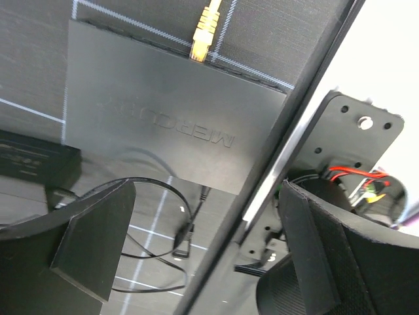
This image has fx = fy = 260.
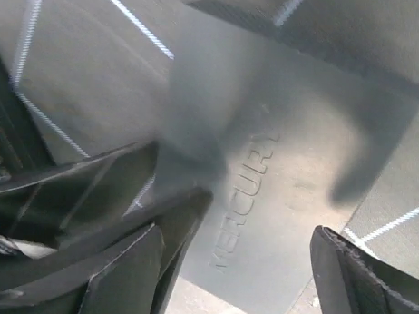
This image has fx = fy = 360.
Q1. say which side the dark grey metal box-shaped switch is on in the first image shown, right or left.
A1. left

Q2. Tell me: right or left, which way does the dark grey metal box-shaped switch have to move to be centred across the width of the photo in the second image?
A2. left

